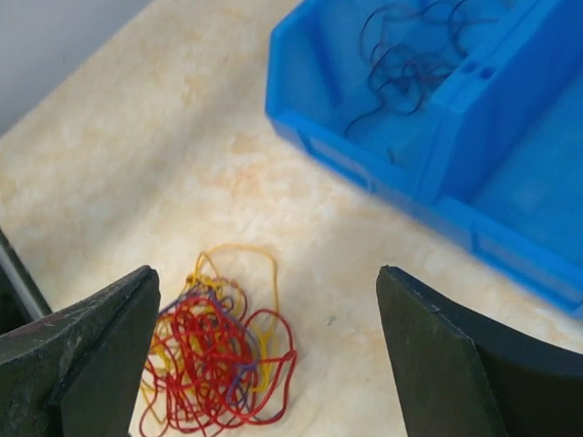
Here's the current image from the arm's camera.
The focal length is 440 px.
Next: depth of point (198, 151) minus depth of point (172, 343).
(A) 5 in
(B) 4 in
(A) 5 in
Any idea how far point (389, 369) is from point (172, 343)?
(A) 13 in
(B) 6 in
(B) 6 in
Which of point (18, 63) and point (514, 311) is the camera farther from?
(A) point (18, 63)
(B) point (514, 311)
(A) point (18, 63)
What's the camera's distance to point (516, 100)?
(A) 12 in
(B) 7 in
(C) 3 in
(D) 5 in
(A) 12 in
What's the depth of point (465, 418) in this frame?
(A) 1 in
(B) 2 in
(C) 5 in
(D) 3 in
(D) 3 in
how far between point (465, 418) and point (18, 63)
(A) 14 in
(B) 27 in
(C) 7 in
(D) 4 in
(B) 27 in
How far away does point (389, 369) sit from the point where this was shot?
(A) 39 in
(B) 21 in
(C) 7 in
(D) 12 in
(D) 12 in
Length of the straight line joining point (198, 151) and point (516, 100)?
(A) 22 in
(B) 12 in
(B) 12 in
